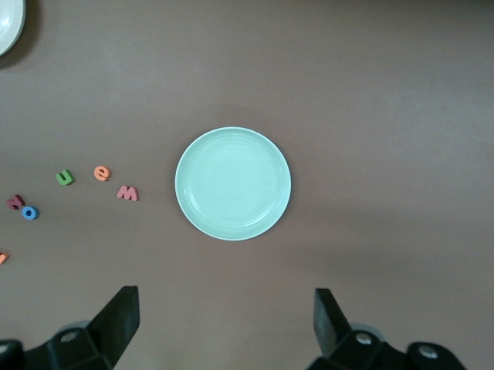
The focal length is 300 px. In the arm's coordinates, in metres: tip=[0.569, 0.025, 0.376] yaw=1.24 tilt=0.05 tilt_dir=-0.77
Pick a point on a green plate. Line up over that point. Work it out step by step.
Green plate: at (232, 183)
Where the gripper would land: (245, 186)
Error right in the image: about -0.022 m
Error up in the image: about 0.004 m
Image right, in the arm's axes = (cos(yaw), sin(yaw)) = (cos(1.24), sin(1.24)) = (0.325, 0.946)
Image up, in the arm's axes = (-sin(yaw), cos(yaw)) = (-0.946, 0.325)
Move = error right * image right + error up * image up = -0.022 * (0.325, 0.946) + 0.004 * (-0.946, 0.325) = (-0.011, -0.020) m
Target = tip + move = (0.569, 0.025) + (-0.011, -0.020) = (0.558, 0.005) m
Distance to move = sqrt((-0.011)^2 + (-0.020)^2) = 0.023 m
Lined up to begin with (within 0.02 m)? 0.023 >= 0.02, so no
